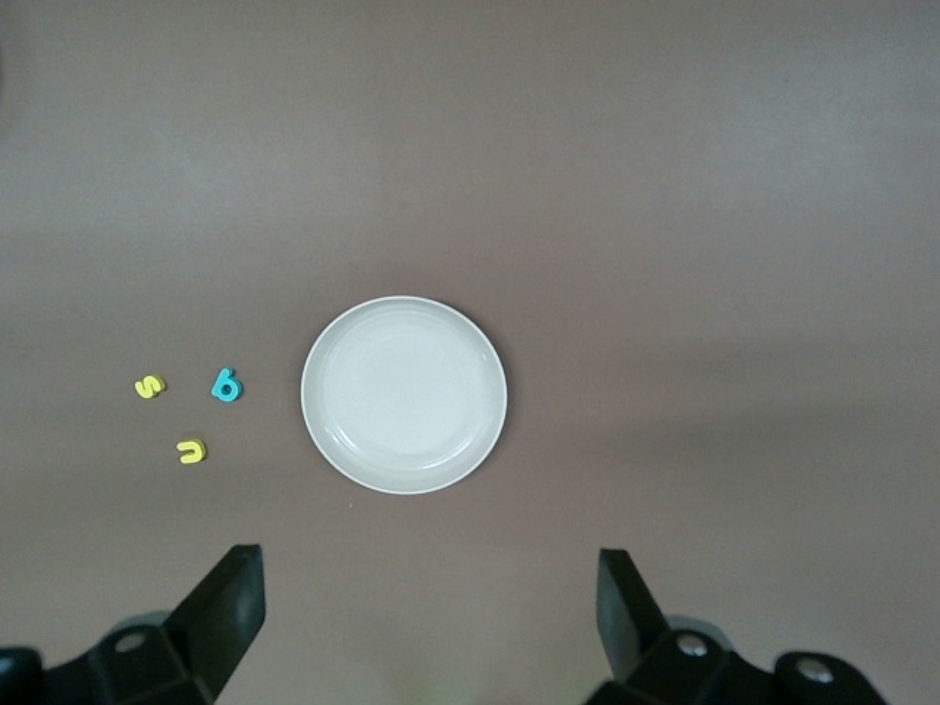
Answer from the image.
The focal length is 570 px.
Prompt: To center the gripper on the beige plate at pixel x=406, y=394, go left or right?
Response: Left

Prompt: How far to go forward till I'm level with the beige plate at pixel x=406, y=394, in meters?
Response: ~0.405 m

